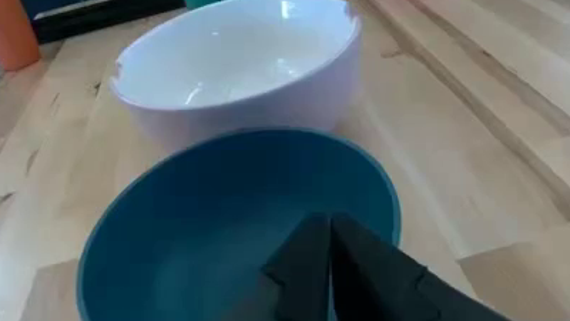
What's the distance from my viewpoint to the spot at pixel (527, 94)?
36.3 cm.
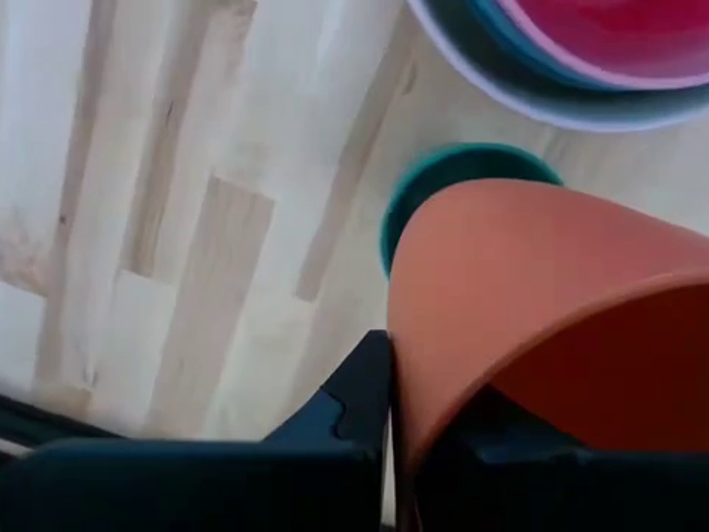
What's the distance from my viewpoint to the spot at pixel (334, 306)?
32.3 cm.
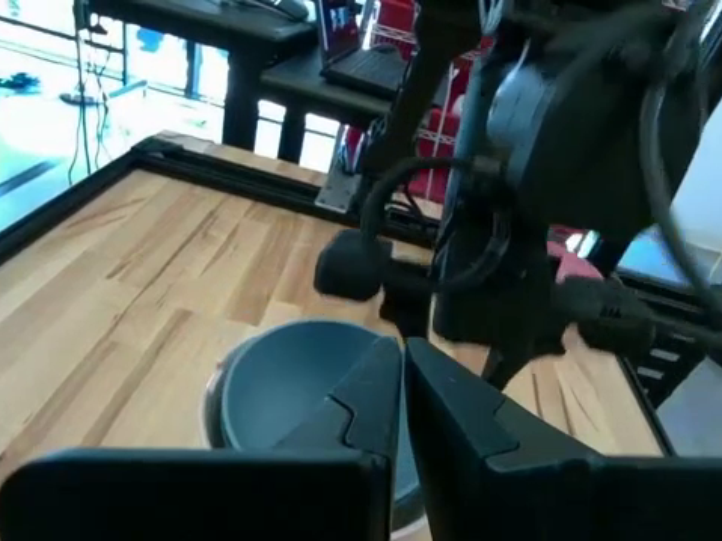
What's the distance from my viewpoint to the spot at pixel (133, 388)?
41.6 cm.
